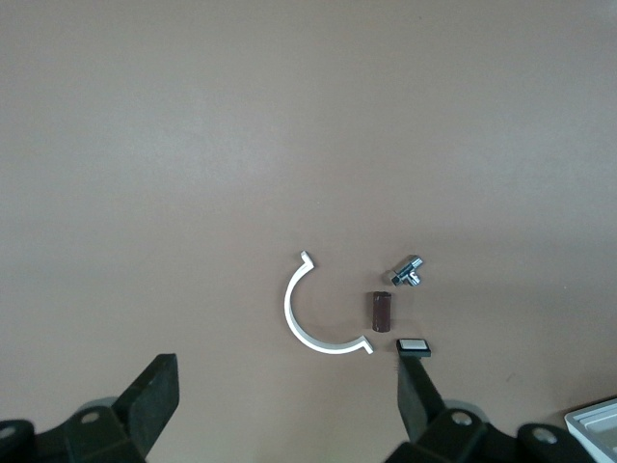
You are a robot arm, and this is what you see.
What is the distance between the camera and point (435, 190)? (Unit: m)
0.596
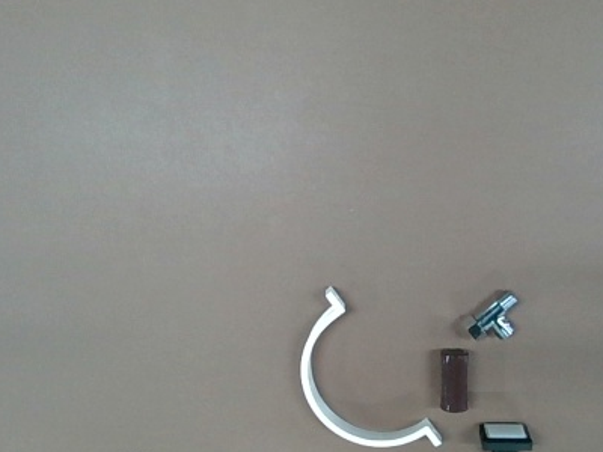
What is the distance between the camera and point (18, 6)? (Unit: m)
0.647
